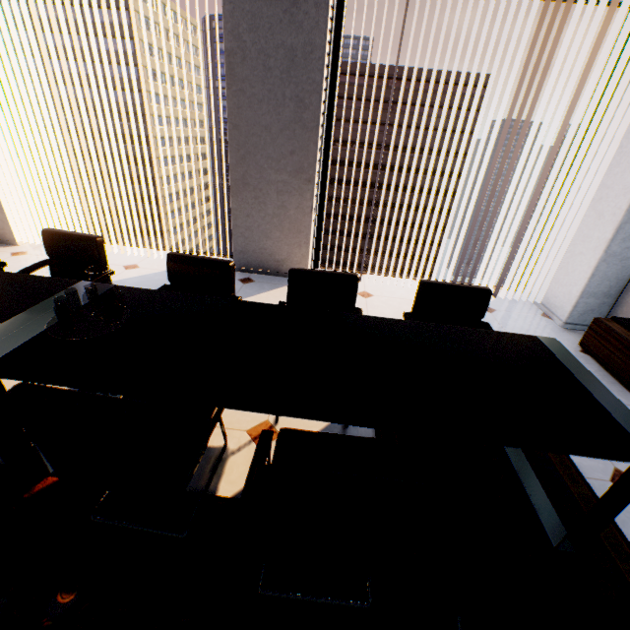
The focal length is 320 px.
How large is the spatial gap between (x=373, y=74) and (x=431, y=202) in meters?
22.0

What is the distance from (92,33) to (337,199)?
47103mm

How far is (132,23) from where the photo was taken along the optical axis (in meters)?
49.5

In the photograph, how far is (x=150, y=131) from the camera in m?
56.8

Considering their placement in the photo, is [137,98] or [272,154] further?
[137,98]

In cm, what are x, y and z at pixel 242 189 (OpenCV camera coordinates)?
(-85, -147, 369)

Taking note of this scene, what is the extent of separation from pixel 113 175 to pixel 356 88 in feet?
157

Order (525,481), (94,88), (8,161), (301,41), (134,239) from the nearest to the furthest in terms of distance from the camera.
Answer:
(525,481) < (301,41) < (8,161) < (94,88) < (134,239)

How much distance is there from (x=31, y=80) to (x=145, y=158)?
21249 millimetres

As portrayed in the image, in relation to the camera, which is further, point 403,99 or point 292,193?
point 403,99

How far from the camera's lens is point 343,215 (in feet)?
193

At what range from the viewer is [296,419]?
6.96 ft

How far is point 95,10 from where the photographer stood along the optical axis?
49.2 meters

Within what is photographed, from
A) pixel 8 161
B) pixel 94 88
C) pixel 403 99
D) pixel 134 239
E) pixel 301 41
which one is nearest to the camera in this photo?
pixel 301 41

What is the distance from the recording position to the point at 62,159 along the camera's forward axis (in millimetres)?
60594

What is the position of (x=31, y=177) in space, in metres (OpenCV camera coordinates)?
(-3.87, -1.87, 4.29)

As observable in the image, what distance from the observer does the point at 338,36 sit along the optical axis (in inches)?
129

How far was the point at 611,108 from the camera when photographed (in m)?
3.29

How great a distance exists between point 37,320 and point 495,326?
390 centimetres

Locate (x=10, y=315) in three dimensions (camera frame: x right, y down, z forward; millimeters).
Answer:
(-1534, 2, 1586)

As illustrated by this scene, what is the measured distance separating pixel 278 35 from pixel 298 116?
0.67 meters

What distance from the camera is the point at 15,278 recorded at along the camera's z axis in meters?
1.93

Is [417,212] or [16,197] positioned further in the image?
[417,212]
